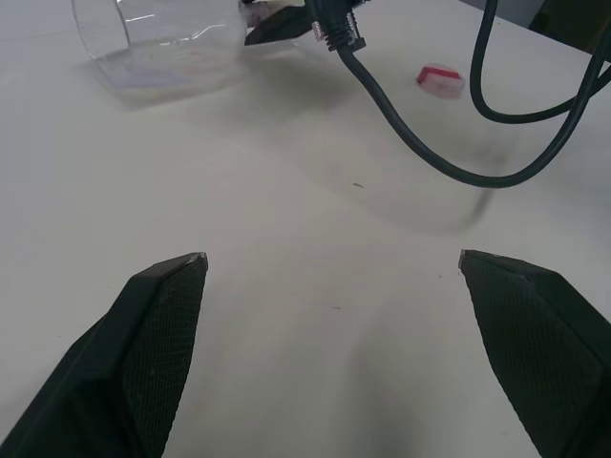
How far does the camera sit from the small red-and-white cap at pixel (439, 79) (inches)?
11.9

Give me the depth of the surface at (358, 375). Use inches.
5.0

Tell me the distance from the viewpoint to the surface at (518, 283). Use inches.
3.1

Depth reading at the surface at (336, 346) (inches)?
5.2

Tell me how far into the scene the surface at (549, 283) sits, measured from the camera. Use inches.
2.9

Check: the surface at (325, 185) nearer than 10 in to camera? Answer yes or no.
Yes

